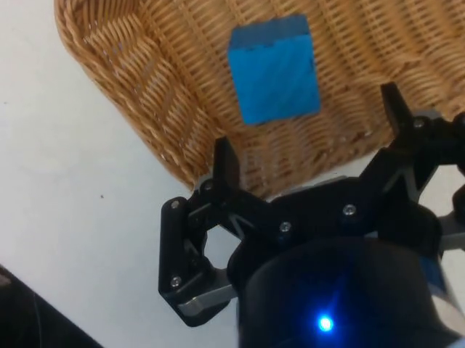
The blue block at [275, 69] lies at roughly 26 centimeters from the camera.
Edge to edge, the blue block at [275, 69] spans 5 centimeters.
